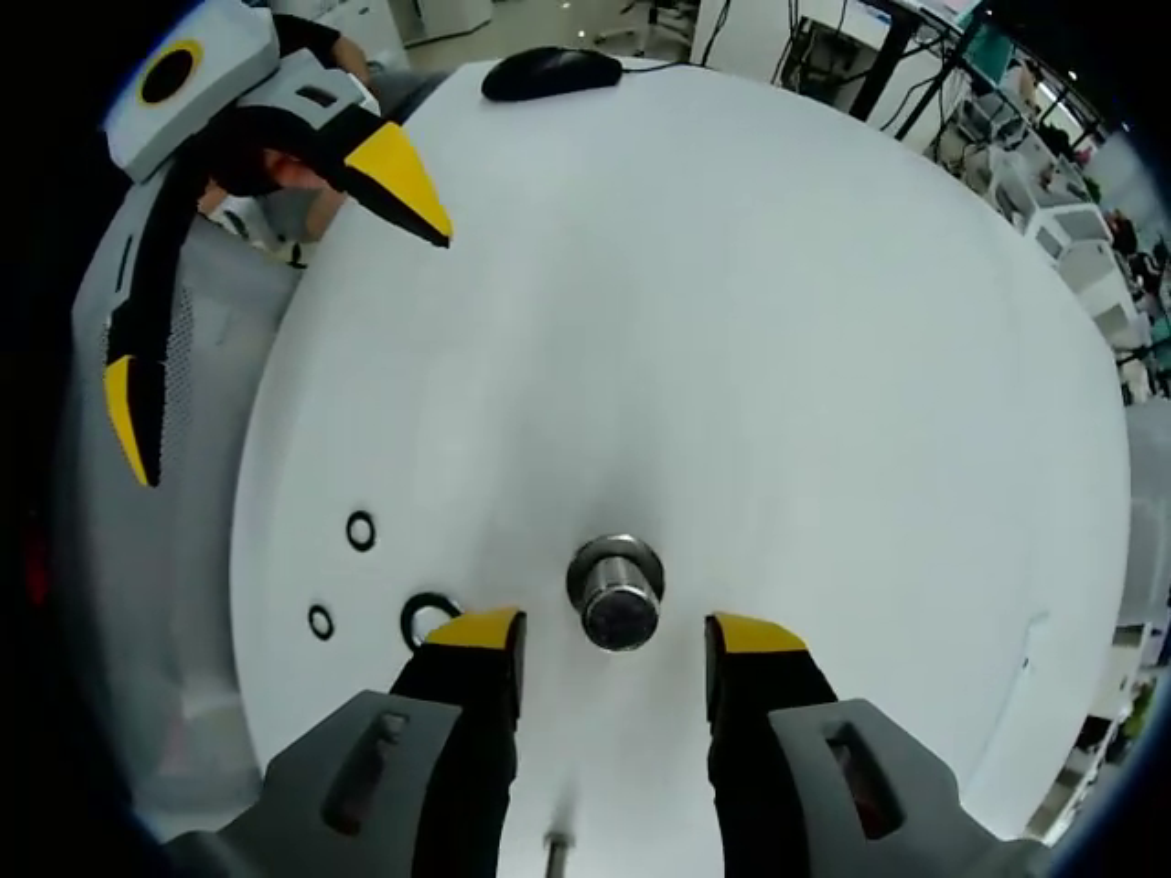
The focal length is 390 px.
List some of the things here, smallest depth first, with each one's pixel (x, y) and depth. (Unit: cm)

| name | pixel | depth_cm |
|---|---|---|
| metal cylinder | [615, 584] | 8.9 |
| black rubber ring | [418, 602] | 14.9 |

